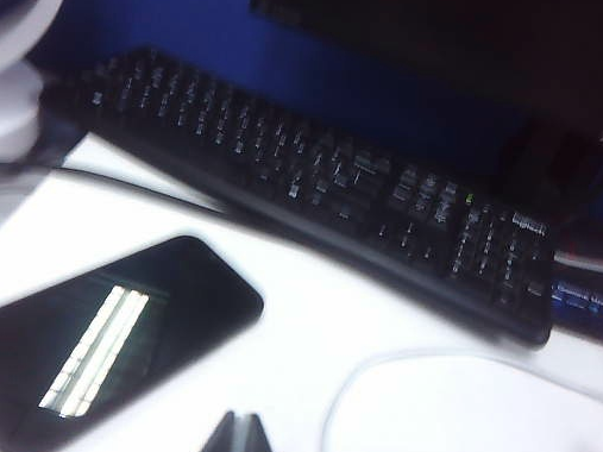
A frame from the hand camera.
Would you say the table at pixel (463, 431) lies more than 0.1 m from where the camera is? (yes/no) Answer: Yes.
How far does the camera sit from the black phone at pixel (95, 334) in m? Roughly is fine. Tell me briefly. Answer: In this image, the depth of the black phone at pixel (95, 334) is roughly 0.29 m.
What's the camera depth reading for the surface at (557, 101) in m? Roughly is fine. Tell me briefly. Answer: Seen from the camera, the surface at (557, 101) lies at a depth of 0.42 m.
